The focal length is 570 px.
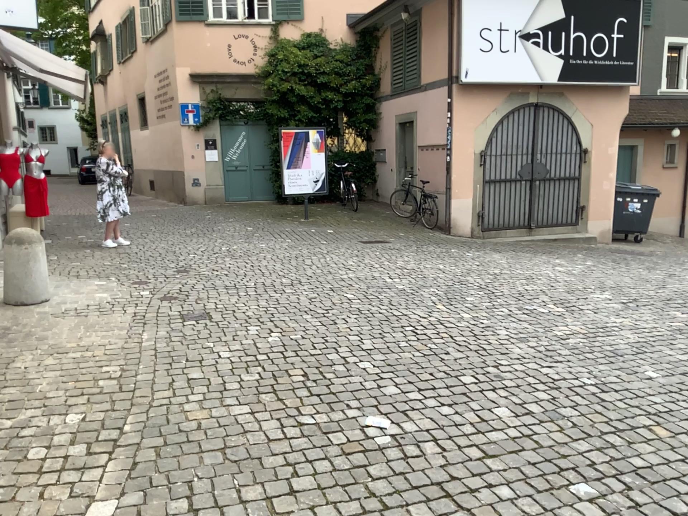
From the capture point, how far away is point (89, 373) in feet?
12.0

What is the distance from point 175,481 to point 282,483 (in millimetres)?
479

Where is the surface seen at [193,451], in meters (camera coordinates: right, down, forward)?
(-0.71, 0.94, 2.78)

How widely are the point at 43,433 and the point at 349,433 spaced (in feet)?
5.14

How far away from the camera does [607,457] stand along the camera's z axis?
2.88m

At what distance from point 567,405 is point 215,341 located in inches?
99.1

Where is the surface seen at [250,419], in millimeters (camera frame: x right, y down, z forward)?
(-484, 883, 3123)

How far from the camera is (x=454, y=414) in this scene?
129 inches

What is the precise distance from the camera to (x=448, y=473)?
2.68 metres

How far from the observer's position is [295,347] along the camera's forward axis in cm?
431

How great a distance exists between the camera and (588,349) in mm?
4480

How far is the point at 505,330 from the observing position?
4.86m

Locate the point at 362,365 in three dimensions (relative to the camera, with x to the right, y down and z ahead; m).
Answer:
(0.17, 0.75, 3.97)

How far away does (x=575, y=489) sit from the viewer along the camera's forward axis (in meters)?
2.59

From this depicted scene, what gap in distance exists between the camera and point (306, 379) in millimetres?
3701

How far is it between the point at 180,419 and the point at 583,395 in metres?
2.47

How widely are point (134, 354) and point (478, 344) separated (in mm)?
2593
